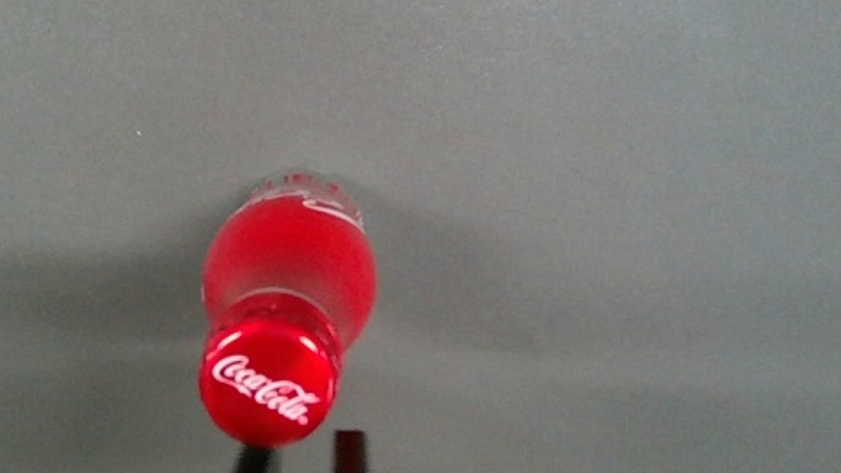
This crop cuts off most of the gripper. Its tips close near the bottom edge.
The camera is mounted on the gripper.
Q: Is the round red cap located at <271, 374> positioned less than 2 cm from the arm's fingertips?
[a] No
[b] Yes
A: a
